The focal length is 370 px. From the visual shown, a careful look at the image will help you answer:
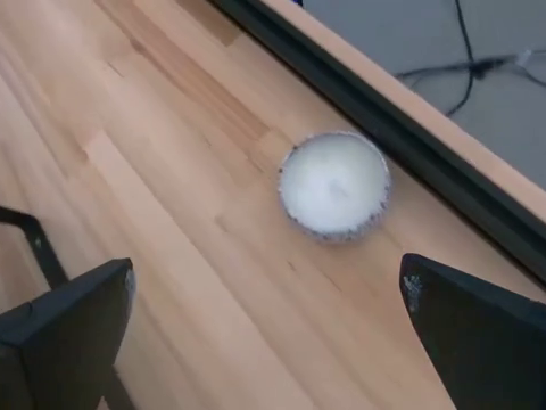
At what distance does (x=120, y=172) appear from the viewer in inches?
10.85

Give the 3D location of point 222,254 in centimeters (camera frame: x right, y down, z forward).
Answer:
(-3.4, 3.3, 24.4)

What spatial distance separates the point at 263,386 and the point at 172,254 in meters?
0.103

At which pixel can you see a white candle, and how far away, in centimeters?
(332, 186), 21.0 centimeters

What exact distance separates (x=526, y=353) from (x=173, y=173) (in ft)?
0.766

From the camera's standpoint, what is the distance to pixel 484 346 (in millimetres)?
80

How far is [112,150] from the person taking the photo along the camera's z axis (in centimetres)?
28.2

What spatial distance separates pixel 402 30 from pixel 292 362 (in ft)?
3.895

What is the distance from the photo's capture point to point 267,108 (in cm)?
26.3

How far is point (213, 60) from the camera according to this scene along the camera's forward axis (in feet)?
0.924

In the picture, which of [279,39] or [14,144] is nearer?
[279,39]

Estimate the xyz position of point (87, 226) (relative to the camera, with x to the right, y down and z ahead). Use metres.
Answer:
(-0.143, 0.016, 0.270)

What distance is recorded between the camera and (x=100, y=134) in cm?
28.7

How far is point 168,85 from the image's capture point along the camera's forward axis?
28.4 centimetres

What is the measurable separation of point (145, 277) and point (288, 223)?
10.7cm

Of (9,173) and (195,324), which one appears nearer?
(195,324)

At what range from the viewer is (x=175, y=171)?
0.266 metres

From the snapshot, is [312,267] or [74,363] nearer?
[74,363]
